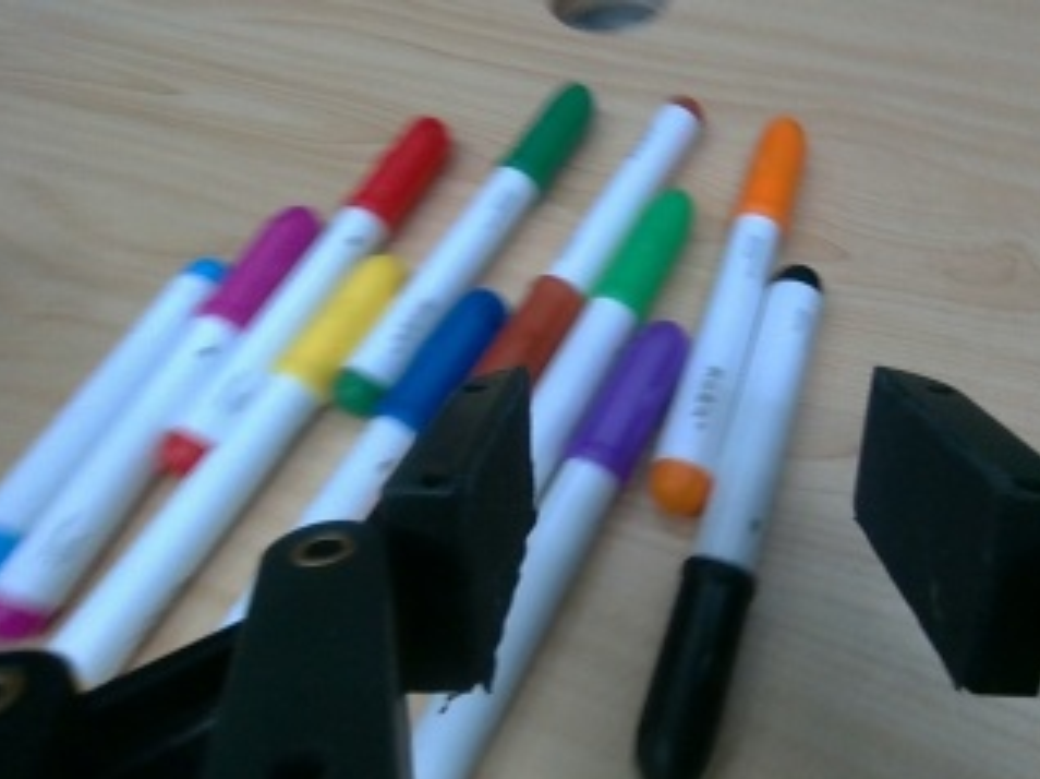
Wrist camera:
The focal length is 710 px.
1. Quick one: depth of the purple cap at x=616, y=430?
174 millimeters
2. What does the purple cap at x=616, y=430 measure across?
16 millimeters
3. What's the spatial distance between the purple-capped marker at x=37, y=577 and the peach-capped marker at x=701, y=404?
162 millimeters
